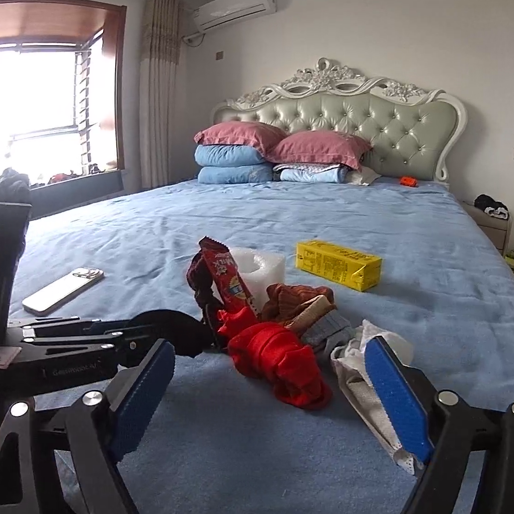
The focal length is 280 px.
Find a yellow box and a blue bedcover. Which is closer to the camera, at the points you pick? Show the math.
Yellow box: at (355, 269), depth ≈ 35.0 cm
Blue bedcover: at (237, 471), depth ≈ 13.5 cm
Comparison: 13.5 < 35.0
Closer: blue bedcover
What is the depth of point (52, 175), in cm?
195.4
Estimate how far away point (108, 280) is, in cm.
42.7
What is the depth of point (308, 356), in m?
0.178
